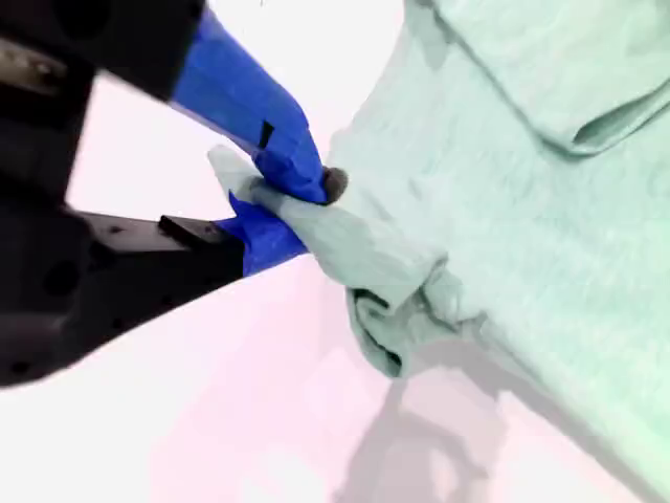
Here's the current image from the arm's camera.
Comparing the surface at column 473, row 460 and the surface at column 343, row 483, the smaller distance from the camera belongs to the surface at column 473, row 460.
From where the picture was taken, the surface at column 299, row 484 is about 14.5 cm away.
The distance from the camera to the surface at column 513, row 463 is 10.3 cm.
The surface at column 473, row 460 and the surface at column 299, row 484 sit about 6.7 cm from each other.
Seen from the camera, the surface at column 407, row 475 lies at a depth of 11.9 cm.
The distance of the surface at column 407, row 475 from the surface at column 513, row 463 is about 3.1 cm.
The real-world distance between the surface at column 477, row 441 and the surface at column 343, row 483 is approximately 4.8 cm.
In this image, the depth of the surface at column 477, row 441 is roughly 11.0 cm.
